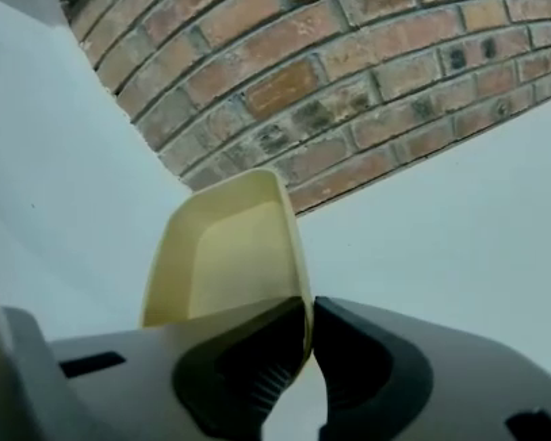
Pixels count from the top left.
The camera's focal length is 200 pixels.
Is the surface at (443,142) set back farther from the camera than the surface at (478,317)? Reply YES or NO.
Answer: YES
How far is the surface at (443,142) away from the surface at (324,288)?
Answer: 12.8 inches
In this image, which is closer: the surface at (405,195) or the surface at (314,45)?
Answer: the surface at (314,45)
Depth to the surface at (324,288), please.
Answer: 10.3 inches
